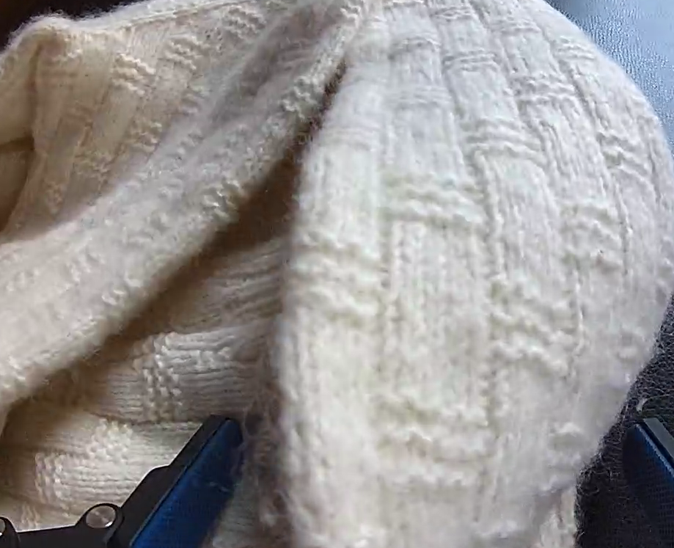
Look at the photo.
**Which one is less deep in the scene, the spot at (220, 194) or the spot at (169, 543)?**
the spot at (169, 543)

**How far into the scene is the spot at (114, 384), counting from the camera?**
about 13.0 cm

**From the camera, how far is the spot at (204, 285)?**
about 13.4 cm

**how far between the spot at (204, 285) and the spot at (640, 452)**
about 13.0 cm

